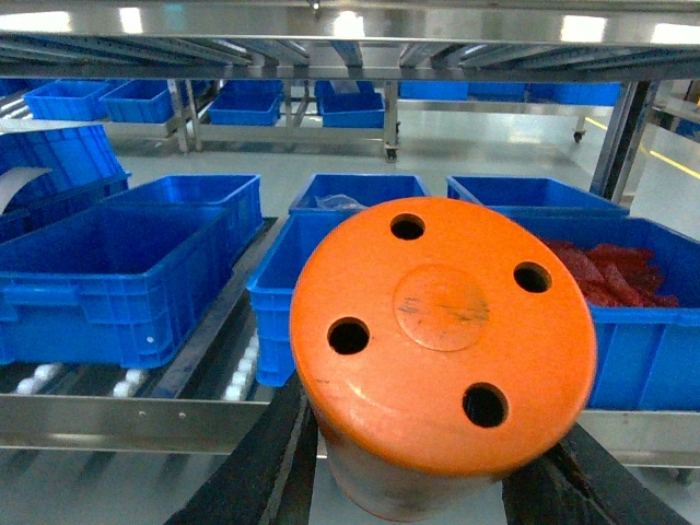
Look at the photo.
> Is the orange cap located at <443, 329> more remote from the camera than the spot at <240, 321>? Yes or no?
no
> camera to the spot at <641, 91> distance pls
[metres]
1.126
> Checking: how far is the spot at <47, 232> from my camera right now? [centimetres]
85.0
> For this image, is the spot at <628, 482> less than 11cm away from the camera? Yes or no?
yes
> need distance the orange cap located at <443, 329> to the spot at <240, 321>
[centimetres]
86.3
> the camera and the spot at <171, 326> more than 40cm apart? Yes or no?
yes
